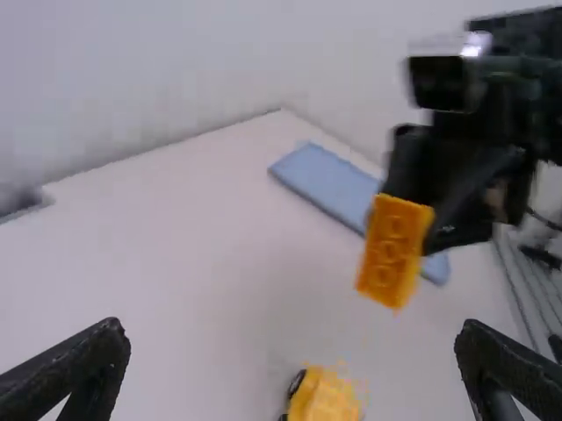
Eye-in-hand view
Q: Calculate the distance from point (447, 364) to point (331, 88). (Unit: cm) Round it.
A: 70 cm.
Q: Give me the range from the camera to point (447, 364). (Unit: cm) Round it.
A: 44 cm.
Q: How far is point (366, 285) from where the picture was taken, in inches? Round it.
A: 8 in.
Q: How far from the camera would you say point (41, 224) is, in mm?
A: 348 mm.
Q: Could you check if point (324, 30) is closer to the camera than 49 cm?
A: Nope.
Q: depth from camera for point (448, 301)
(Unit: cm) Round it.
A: 57 cm.
